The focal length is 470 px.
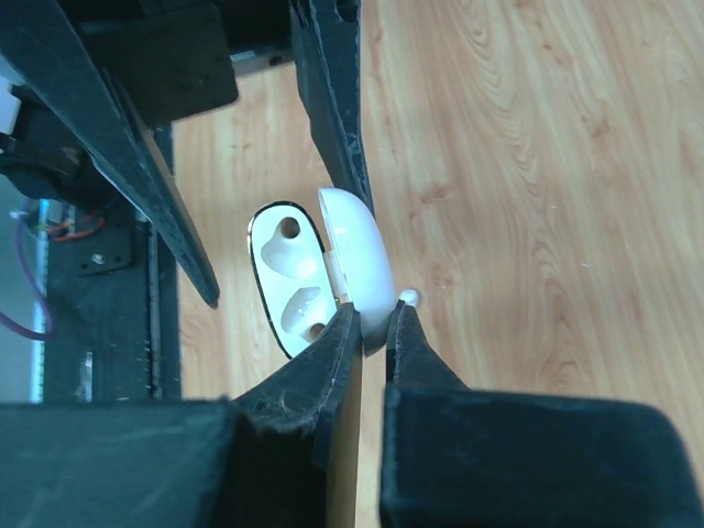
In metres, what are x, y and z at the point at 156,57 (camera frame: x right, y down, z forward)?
(-0.064, -0.068, 0.161)

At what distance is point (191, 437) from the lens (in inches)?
1.33

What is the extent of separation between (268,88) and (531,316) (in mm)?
390

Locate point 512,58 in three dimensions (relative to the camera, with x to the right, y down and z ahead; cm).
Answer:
(17.7, -22.6, 50.3)

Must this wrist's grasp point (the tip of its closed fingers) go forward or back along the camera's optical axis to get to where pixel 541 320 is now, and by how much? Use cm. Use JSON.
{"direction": "forward", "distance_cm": 27.7}

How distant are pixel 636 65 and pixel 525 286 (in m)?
0.269

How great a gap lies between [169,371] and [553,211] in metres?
0.418

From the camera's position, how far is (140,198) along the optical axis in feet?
0.471

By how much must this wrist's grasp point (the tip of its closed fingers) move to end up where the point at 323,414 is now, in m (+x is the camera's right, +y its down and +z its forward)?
(-0.010, 0.004, -0.083)

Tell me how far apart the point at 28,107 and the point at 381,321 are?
0.445 meters

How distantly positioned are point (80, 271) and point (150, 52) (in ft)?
1.480

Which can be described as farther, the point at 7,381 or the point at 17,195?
the point at 17,195

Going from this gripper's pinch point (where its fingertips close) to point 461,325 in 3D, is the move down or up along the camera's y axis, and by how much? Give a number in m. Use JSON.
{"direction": "down", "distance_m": 0.041}

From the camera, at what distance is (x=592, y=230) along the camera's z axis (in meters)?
0.437

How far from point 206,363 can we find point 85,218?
223mm

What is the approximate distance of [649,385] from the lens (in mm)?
392

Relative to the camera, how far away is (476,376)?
0.426 metres

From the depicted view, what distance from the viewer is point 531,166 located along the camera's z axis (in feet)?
1.530

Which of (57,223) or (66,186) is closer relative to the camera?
(66,186)

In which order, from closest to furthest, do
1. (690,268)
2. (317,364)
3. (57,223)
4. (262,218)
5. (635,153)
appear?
(317,364)
(262,218)
(690,268)
(635,153)
(57,223)

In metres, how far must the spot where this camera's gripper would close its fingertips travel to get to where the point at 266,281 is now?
0.034

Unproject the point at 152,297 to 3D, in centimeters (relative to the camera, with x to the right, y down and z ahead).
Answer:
(-21.2, 3.6, 52.2)

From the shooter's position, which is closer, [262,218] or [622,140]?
[262,218]

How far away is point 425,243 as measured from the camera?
47.0 centimetres

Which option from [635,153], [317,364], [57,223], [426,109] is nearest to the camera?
[317,364]

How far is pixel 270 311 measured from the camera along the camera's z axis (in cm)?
15.0

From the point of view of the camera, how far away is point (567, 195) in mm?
451
